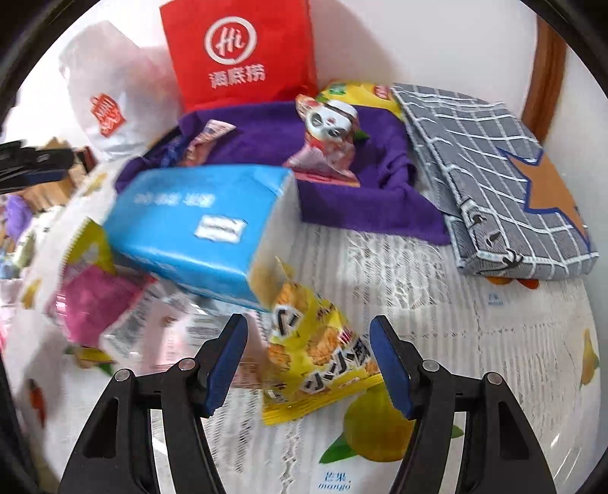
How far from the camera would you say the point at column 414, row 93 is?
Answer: 278 mm
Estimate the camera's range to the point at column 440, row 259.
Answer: 167 mm
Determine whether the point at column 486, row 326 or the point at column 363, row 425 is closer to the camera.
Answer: the point at column 363, row 425
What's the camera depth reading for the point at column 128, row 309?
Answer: 116 mm
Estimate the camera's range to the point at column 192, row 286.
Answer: 136 mm
